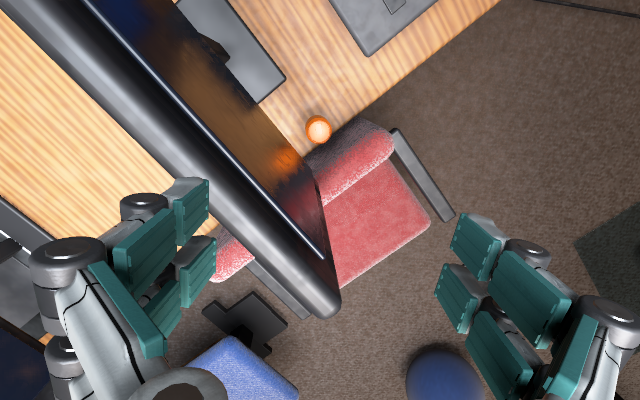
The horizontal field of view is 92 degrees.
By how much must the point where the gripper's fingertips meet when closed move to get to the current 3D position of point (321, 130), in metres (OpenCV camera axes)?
(-0.002, -0.175, 0.535)

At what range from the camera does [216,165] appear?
23.4cm

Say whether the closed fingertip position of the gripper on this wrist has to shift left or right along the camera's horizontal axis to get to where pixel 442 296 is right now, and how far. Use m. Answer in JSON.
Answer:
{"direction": "right", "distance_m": 0.055}

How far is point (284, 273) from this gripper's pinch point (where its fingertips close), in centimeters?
12.1

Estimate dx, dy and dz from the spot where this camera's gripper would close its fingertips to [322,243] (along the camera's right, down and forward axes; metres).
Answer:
(-0.003, 0.023, 0.160)

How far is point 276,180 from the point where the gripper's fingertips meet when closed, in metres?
0.178

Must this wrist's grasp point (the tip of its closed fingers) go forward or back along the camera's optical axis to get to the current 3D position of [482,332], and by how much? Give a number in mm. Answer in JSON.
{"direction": "back", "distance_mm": 29}

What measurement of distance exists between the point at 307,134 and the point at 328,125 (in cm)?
5.2

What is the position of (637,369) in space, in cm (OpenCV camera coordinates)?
(236.6, 126.3, 228.8)

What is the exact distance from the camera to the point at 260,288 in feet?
5.968

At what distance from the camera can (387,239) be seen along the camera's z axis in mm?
1166

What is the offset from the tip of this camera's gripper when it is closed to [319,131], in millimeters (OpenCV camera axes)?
(-6, -173, 536)

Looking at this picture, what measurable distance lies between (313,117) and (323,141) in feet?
0.209

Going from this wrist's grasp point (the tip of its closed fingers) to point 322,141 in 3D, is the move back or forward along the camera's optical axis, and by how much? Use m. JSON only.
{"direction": "forward", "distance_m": 0.545}

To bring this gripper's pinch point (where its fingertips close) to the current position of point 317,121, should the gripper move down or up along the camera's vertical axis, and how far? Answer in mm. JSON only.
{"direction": "up", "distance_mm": 194}

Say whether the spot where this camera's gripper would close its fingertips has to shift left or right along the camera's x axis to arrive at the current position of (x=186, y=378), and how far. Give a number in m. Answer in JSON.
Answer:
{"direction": "left", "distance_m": 0.026}

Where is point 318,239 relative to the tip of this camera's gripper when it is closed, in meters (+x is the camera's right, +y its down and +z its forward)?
(-0.007, 0.018, 0.157)

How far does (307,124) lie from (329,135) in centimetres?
5.6

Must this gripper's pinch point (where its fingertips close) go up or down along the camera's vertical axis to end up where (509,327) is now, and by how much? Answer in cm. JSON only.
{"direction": "down", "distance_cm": 2.8}

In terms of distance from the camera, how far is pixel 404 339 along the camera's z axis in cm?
203.3
